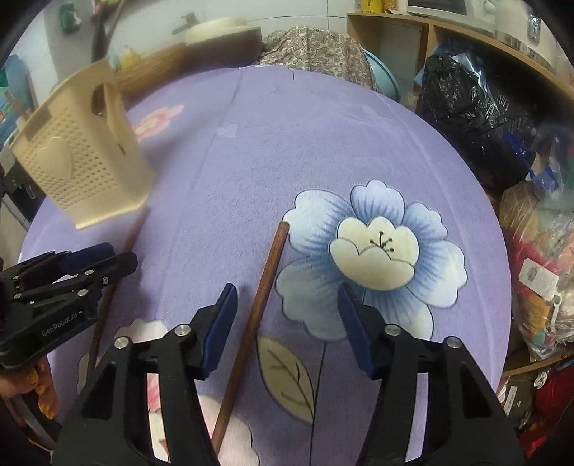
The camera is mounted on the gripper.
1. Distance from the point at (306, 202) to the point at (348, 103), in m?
0.201 meters
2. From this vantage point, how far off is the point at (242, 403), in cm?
9.5 centimeters
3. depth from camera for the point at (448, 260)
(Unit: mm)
131 millimeters
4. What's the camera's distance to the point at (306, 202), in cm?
17.2 centimeters
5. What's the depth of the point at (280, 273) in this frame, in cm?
14.1 centimeters
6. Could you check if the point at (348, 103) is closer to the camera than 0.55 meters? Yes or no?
yes
